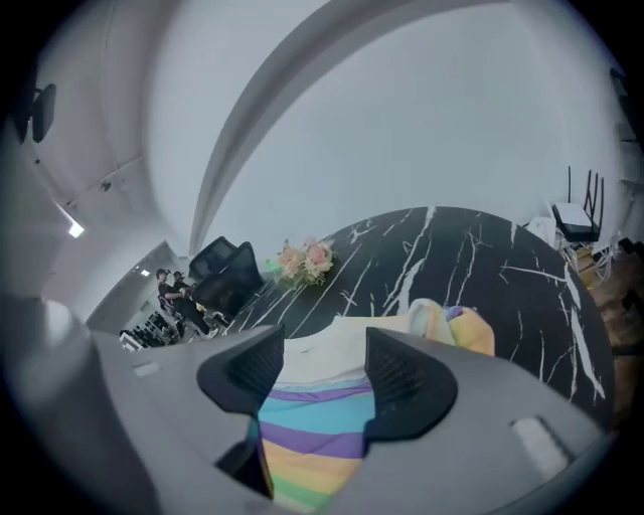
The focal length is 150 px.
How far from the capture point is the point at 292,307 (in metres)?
0.345

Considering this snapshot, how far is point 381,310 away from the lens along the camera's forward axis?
20.5 centimetres

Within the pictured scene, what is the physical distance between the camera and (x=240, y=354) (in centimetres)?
6.0

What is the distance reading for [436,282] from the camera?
0.606ft

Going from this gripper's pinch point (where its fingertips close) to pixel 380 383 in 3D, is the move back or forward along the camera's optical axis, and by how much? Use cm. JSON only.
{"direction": "back", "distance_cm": 3.0}

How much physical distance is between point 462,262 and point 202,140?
1329mm

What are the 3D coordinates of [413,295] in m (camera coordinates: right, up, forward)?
(0.123, -0.060, 0.194)

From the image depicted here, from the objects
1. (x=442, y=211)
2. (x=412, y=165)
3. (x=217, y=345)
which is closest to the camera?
(x=217, y=345)

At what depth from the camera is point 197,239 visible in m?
2.154

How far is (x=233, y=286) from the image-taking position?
93.5 cm

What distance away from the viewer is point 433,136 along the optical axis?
429 mm

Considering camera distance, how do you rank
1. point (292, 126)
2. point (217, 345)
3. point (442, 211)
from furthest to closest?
point (292, 126) > point (442, 211) > point (217, 345)

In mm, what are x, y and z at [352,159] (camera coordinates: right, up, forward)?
(121, 423, 621)

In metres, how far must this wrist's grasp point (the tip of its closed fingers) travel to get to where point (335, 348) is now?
0.117

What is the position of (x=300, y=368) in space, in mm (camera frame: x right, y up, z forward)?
(-37, -170, 189)

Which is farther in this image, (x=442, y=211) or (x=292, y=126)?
(x=292, y=126)

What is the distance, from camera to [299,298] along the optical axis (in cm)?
35.9

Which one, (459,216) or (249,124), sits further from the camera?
(249,124)

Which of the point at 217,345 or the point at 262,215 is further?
the point at 262,215

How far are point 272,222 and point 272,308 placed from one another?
844 millimetres

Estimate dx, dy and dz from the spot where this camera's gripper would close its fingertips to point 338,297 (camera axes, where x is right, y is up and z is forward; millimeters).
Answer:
(31, -33, 176)

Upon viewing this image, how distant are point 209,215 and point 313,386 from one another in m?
1.961

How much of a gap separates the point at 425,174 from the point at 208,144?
3.974 ft

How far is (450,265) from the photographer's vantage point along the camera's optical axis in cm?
18.9

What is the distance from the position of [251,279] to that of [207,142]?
990 millimetres

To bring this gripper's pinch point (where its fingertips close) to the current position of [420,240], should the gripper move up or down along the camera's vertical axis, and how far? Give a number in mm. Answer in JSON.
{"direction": "up", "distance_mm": 76}

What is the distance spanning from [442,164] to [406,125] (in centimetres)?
21.5
